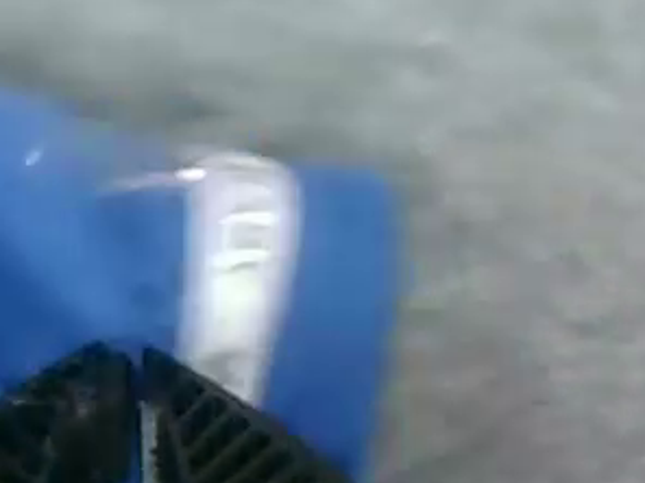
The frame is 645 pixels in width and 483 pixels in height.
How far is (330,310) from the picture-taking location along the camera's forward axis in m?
0.13

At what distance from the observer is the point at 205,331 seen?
131 mm

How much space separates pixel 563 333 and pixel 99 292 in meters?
0.07

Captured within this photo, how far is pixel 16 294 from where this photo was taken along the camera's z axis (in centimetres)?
12.5

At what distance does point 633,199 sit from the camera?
0.14 m

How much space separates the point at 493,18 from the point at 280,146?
3.3 cm

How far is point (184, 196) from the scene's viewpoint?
0.13 metres

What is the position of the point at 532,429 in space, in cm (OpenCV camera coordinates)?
(3.0, 2.8, 15.1)

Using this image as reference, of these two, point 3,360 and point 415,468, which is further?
point 415,468

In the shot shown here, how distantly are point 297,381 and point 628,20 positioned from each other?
0.07 m

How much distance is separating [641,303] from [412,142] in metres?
0.04

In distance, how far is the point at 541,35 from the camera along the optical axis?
0.14 meters

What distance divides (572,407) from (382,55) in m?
0.06

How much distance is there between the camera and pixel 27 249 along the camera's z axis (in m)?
0.12

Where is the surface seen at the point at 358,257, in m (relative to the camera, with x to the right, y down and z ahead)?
(0.005, 0.002, 0.134)

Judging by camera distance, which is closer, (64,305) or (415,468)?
(64,305)

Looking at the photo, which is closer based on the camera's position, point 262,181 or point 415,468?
point 262,181

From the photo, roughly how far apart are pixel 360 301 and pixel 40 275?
0.04 m

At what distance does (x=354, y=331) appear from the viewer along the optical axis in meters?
0.14

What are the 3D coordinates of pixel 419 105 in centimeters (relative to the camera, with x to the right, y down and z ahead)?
(1.3, -1.8, 13.7)

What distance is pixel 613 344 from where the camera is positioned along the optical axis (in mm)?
149
